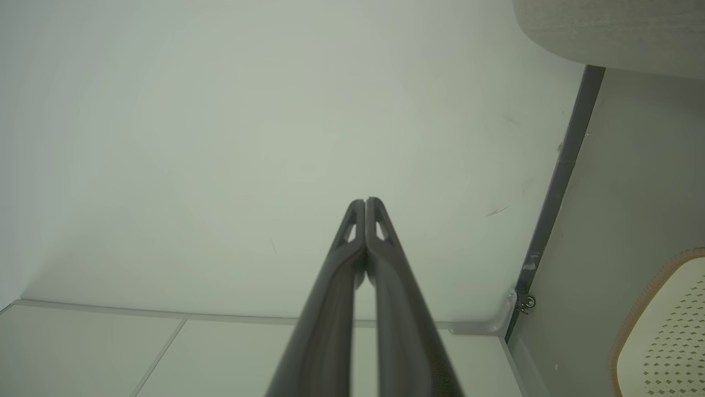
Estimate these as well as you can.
### Tell me: the spot at x=603, y=148 or the spot at x=53, y=171, which is nearer the camera?
The spot at x=603, y=148 is closer.

### Give the 3D distance separating the spot at x=95, y=262 and the spot at x=149, y=310.
That's roughly 28.2 cm.

### Give the range difference of the spot at x=139, y=243 relative to the spot at x=165, y=182.
Around 13.9 cm deeper.

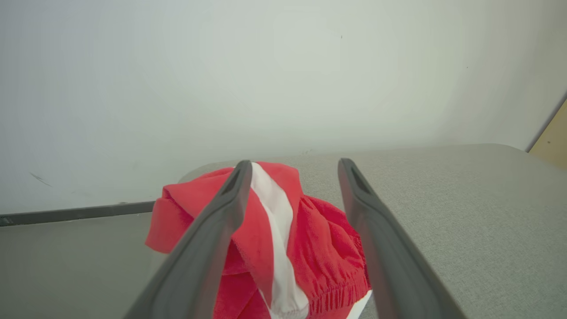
### Tell me: the spot at x=350, y=106 or the spot at x=51, y=38, which is nearer the camera?
The spot at x=51, y=38 is closer.

### Give the 3D distance separating the spot at x=51, y=38 and the spot at x=462, y=219.
That's roughly 91.9 cm.

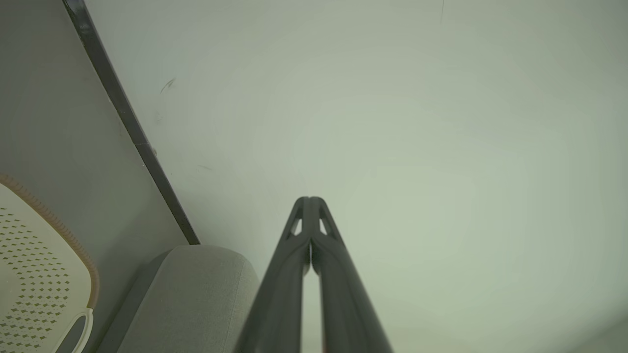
### Tell me: the spot at x=276, y=27 or the spot at x=310, y=130, which is nearer the camera?
The spot at x=276, y=27 is closer.

### Give the 3D distance separating the spot at x=314, y=122 and the spot at x=499, y=70.
That's roughly 38.4 cm.

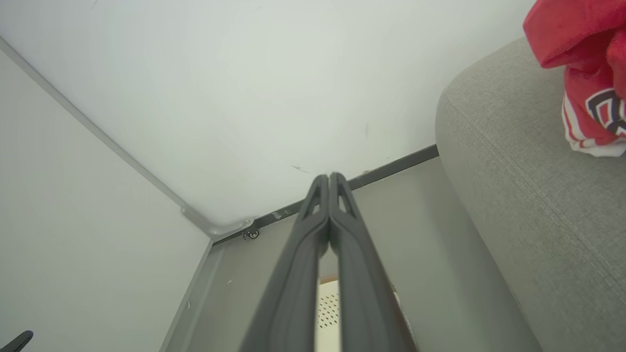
### Tell me: the spot at x=84, y=213 or the spot at x=157, y=251, which is nearer the camera?
The spot at x=84, y=213 is closer.

### Give the 3D distance separating the spot at x=148, y=305 and the spot at x=292, y=41.
That's roughly 88.4 cm.

